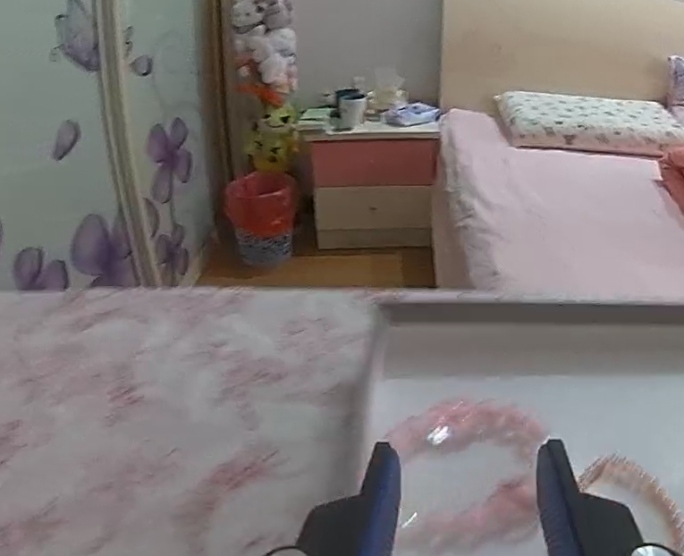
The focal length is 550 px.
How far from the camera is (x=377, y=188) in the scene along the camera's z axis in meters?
1.936

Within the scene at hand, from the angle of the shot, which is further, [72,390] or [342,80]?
[342,80]

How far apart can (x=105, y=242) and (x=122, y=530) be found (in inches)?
51.16

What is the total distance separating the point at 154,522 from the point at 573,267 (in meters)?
0.960

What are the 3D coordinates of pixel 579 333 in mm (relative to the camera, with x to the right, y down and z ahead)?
(134, 31, 290)

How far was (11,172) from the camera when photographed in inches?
38.70

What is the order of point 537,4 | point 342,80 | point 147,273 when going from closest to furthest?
point 147,273
point 537,4
point 342,80

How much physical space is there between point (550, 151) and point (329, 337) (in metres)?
1.507

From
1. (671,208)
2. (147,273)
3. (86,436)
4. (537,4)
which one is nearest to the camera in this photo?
(86,436)

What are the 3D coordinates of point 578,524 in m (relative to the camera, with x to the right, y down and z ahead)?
(0.038, 0.041, 0.078)

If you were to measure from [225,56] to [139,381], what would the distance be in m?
1.996

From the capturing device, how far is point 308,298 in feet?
1.235

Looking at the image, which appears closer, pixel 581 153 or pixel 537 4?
pixel 581 153

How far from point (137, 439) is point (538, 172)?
4.654ft

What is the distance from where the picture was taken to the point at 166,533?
215mm

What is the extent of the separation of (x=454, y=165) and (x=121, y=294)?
132.6cm

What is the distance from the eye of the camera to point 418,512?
211 millimetres

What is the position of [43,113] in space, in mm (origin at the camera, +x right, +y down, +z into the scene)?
(-692, -371, 1072)

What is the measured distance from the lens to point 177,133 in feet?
5.869

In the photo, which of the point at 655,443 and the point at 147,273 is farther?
the point at 147,273

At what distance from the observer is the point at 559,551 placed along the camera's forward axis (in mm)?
81

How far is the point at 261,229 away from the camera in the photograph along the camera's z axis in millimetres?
1931

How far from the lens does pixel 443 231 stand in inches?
60.97
